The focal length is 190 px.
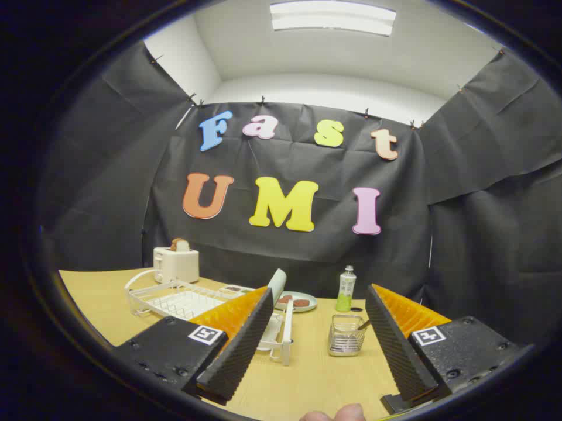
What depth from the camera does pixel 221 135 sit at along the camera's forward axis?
113.7 cm

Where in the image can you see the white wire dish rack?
[177,301]

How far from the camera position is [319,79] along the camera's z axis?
130.3 centimetres

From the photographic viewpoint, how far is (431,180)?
0.855 metres

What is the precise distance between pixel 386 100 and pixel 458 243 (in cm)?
142.4

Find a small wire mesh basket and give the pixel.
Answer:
[345, 336]

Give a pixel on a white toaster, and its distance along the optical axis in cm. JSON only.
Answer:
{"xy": [175, 263], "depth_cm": 62.5}

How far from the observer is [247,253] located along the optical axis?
961 mm

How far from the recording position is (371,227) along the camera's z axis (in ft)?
3.013

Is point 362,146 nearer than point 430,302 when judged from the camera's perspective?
No

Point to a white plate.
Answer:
[277, 285]

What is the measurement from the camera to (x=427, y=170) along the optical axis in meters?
0.904

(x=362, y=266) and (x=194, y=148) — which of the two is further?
(x=194, y=148)

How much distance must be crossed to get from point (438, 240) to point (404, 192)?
38.4 cm

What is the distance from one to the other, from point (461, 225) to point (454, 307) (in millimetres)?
472

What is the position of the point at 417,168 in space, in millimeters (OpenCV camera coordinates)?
(830, -316, 927)

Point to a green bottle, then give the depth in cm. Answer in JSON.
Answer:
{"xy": [345, 289], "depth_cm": 58.3}

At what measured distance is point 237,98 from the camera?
4.233 feet

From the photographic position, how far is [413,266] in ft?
2.642

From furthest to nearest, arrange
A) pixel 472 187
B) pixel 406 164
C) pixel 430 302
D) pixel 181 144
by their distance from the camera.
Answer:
1. pixel 181 144
2. pixel 406 164
3. pixel 430 302
4. pixel 472 187

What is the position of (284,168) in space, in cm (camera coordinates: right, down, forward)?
(1.2, -27.3, 106.0)

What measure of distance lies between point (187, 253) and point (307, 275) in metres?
0.593

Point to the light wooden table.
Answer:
(317, 380)
